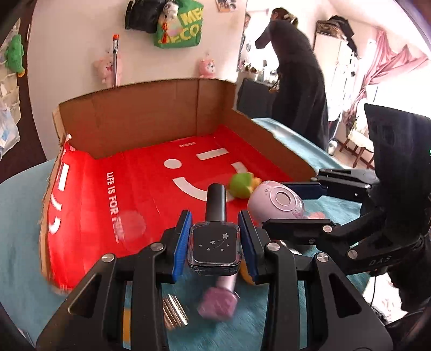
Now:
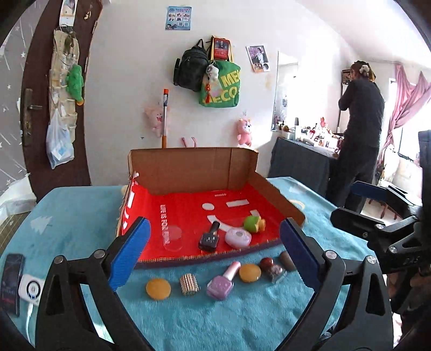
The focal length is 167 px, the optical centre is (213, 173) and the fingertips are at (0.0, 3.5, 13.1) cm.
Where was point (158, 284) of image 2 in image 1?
[125, 318]
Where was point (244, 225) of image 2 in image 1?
[230, 188]
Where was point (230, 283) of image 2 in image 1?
[232, 297]
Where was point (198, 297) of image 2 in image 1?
[190, 325]
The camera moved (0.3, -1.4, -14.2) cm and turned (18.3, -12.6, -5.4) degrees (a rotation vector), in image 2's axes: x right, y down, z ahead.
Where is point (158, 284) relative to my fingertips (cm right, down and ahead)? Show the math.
Match in image 1: (125, 318)
Lens distortion: too large to triangulate
Depth ≈ 20.8 cm
Right of the camera ≈ -8.7 cm
Down from the camera ≈ 17.4 cm
From the fingertips = (right, down, depth) - fingertips = (-8.7, 17.4, 20.8) - (0.0, 3.5, 13.1) = (-8.7, 13.9, 7.7) cm
Would the fingertips close on that exact spot? no
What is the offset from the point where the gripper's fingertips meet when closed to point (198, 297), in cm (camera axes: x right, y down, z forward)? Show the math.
Match in image 1: (190, 325)
Lens distortion: too large to triangulate
Depth ≈ 21.0 cm
Right of the camera ≈ -2.4 cm
Down from the camera ≈ 19.8 cm
From the fingertips = (right, down, depth) - fingertips = (-2.4, 19.8, 21.0) - (0.0, 3.5, 13.1) = (-2.4, 16.3, 7.9) cm
Would the fingertips close on that exact spot? no
